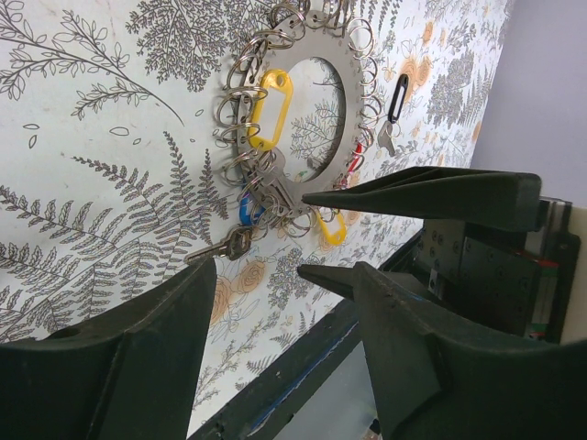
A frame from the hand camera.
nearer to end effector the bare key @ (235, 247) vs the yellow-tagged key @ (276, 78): The bare key.
